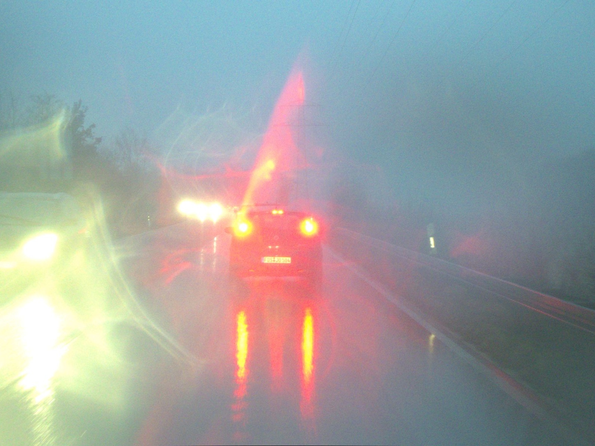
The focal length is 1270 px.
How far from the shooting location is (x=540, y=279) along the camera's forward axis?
14.6 meters

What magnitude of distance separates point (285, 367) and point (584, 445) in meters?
13.6

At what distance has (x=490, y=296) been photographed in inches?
730

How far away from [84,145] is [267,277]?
25.9m

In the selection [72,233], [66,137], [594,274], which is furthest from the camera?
[66,137]

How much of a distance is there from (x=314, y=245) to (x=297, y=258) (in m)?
0.36

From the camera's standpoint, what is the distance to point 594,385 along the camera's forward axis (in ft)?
34.2

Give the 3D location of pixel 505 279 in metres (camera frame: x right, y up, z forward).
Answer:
(2.62, -0.71, 16.11)

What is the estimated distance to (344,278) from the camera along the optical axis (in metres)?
21.5

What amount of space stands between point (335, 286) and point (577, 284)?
25.5ft

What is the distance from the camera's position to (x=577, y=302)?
43.6 feet

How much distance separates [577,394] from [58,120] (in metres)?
38.0

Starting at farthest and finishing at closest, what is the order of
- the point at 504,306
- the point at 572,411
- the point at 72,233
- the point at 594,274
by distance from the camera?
the point at 72,233
the point at 504,306
the point at 594,274
the point at 572,411

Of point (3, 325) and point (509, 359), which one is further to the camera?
point (3, 325)

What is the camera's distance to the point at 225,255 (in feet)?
70.7

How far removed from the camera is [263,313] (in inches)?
852

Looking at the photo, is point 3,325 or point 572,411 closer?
point 572,411

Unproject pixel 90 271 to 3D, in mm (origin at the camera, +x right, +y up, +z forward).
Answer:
(-3739, -877, 22971)

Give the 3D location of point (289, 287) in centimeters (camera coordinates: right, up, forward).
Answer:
(-14, -109, 2151)

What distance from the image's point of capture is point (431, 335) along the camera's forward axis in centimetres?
2241

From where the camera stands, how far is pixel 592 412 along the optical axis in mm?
9360

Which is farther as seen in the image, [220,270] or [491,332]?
[220,270]

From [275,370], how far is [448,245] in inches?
148
